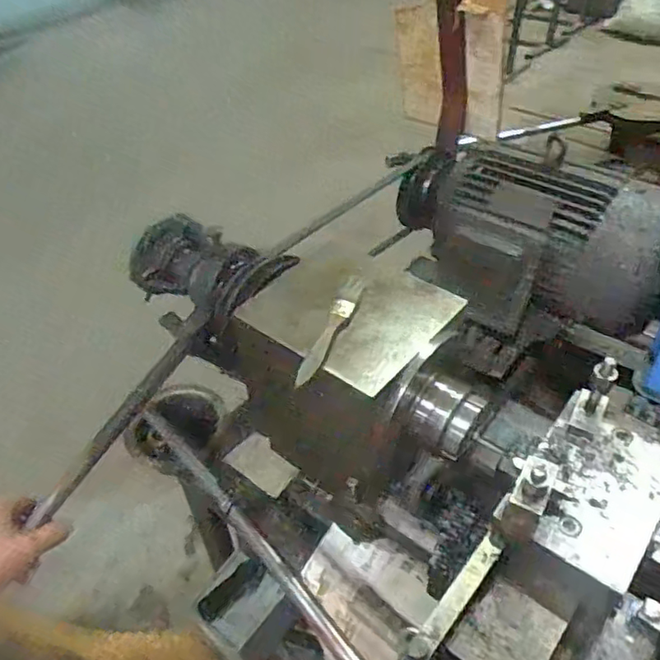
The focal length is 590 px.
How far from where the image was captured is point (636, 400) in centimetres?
62.2

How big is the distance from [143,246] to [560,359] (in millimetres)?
563

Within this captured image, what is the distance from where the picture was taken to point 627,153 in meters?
1.336

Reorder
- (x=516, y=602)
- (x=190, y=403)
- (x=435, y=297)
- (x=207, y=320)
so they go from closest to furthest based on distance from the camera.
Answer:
(x=516, y=602)
(x=435, y=297)
(x=207, y=320)
(x=190, y=403)

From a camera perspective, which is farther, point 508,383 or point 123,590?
point 123,590

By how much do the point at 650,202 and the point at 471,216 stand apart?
21.1cm

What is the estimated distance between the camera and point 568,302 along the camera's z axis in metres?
0.771

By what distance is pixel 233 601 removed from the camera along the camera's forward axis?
72.6 centimetres

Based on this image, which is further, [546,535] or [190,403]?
[190,403]

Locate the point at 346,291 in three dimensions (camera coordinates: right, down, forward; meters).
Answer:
(0.017, -0.038, 0.586)

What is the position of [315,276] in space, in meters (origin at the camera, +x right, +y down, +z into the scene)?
(-0.014, -0.053, 0.583)

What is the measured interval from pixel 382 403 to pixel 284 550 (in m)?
0.299

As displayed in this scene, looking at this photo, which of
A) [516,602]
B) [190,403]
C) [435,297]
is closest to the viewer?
[516,602]

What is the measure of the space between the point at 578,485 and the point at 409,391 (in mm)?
179

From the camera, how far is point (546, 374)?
2.618 feet

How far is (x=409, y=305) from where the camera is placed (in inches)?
22.63

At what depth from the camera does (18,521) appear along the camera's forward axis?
520mm

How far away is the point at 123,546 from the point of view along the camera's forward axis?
139.5 centimetres

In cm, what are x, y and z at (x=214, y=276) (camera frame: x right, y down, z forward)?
(-13.3, -6.1, 67.8)

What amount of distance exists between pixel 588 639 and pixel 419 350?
275 millimetres

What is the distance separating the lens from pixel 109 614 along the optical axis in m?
1.407

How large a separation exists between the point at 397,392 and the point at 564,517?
0.183 metres

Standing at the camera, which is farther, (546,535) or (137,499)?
(137,499)
